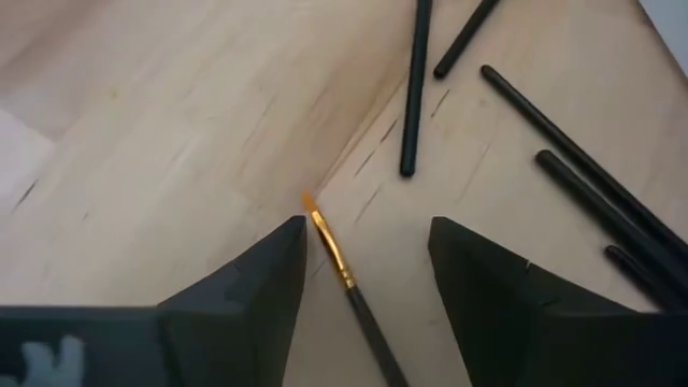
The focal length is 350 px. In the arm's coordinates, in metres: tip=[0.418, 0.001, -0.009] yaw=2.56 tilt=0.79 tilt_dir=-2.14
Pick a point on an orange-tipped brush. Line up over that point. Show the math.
Orange-tipped brush: at (342, 263)
Where the gripper would land: (374, 254)
Error right in the picture: about -0.011 m
Error up in the picture: about -0.004 m
Picture right, in the arm's axes = (cos(yaw), sin(yaw)) = (cos(2.56), sin(2.56)) = (-0.836, 0.549)
Picture up, in the arm's axes = (-sin(yaw), cos(yaw)) = (-0.549, -0.836)
Move = error right * picture right + error up * picture up = -0.011 * (-0.836, 0.549) + (-0.004) * (-0.549, -0.836) = (0.011, -0.003) m
Goal = tip + move = (0.418, 0.001) + (0.011, -0.003) = (0.429, -0.002) m
Distance to move = sqrt(0.011^2 + (-0.003)^2) = 0.011 m
Already lined up (within 0.02 m)? 0.011 < 0.02, so yes
